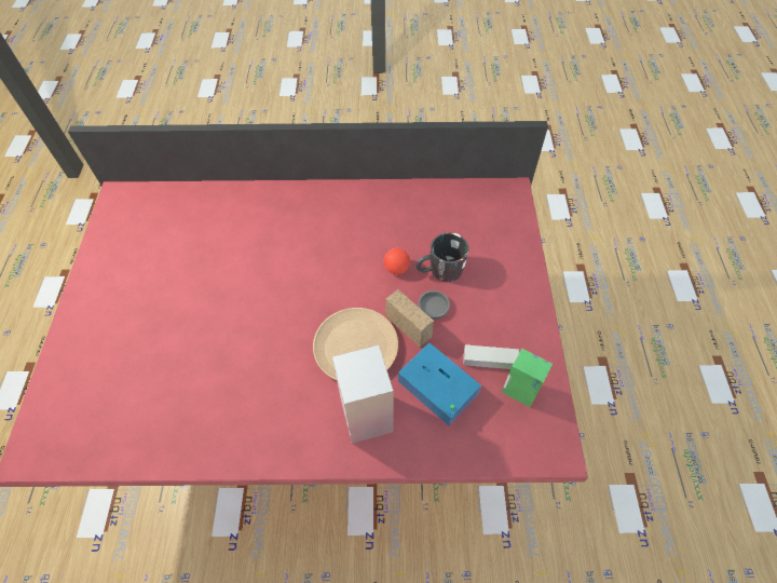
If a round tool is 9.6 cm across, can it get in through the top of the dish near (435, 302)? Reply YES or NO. NO.
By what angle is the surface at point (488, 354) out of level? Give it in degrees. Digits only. 0
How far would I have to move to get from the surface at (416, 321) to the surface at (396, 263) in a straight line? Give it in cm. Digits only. 15.8
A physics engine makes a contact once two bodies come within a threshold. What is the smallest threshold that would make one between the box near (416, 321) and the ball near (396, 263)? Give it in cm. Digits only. 7.0
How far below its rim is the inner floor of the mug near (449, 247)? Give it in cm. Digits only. 7.3
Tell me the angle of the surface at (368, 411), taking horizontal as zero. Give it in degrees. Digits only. 90
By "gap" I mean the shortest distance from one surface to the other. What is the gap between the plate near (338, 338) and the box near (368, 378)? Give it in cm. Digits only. 2.0
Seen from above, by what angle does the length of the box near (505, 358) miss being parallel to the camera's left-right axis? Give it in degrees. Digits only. 6
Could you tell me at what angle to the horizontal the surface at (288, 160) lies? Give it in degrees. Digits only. 90
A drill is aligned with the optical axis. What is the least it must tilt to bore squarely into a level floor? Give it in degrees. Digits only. 33
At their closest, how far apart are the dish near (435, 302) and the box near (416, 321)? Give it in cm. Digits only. 2.2
